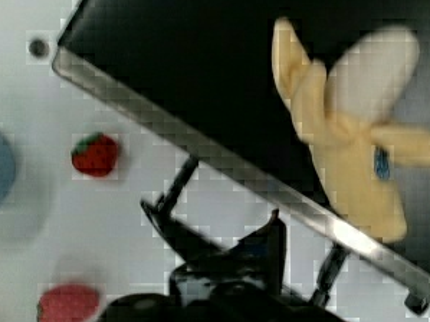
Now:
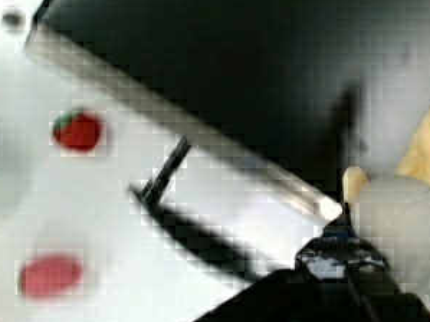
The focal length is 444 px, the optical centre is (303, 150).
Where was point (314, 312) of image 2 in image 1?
on the gripper
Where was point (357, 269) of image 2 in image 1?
on the gripper
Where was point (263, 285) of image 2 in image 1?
on the gripper
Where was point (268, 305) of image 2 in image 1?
on the gripper
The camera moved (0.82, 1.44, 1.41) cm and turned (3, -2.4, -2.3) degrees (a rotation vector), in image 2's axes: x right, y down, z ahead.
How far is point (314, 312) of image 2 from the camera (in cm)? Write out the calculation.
Match in image 1: it moves with the camera, so can't triangulate
Estimated depth ≈ 10.5 cm
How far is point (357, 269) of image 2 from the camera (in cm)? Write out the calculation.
Match in image 1: it moves with the camera, so can't triangulate
Estimated depth ≈ 11.4 cm
